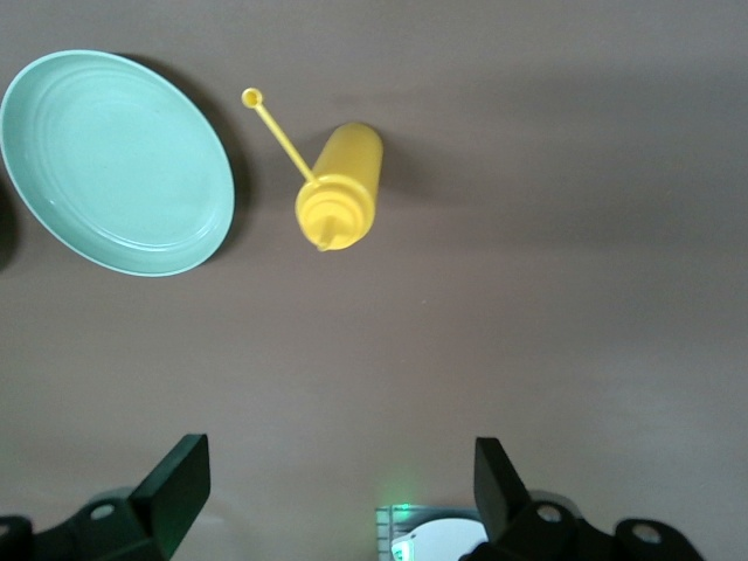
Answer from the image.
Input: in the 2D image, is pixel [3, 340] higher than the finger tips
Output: Yes.
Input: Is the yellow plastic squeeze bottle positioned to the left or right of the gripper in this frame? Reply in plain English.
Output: Easy: left.
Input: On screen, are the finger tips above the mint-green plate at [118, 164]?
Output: No.
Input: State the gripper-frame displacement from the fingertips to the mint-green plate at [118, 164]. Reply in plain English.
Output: I'd say 8.6 inches left, 5.4 inches up and 10.2 inches forward.
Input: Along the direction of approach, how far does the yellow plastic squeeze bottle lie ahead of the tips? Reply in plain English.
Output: About 4.1 inches, forward only.
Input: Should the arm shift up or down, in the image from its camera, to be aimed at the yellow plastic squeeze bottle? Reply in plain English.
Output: The gripper should go up.
